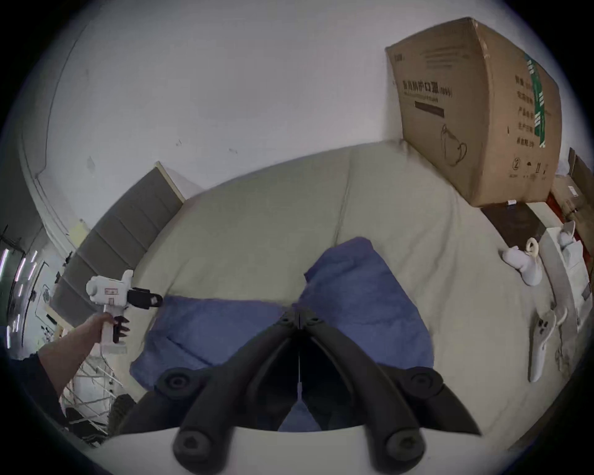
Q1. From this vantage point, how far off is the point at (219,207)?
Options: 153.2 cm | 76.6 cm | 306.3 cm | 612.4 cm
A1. 76.6 cm

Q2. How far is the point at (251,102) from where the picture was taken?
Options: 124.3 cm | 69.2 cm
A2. 69.2 cm

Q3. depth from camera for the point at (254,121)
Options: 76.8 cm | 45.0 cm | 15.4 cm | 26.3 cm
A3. 76.8 cm

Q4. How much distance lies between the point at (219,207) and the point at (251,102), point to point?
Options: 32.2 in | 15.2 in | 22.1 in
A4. 22.1 in

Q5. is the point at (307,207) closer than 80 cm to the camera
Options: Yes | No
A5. Yes

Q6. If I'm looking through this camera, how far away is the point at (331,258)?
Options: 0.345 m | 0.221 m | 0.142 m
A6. 0.345 m

